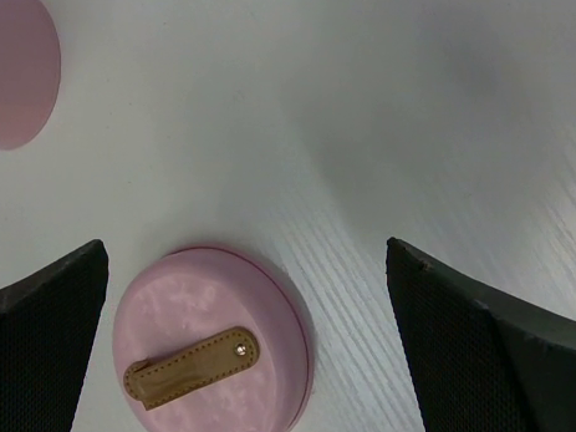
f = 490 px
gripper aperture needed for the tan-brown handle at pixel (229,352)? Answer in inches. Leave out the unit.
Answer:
0.7
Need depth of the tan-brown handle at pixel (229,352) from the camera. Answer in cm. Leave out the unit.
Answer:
22.1
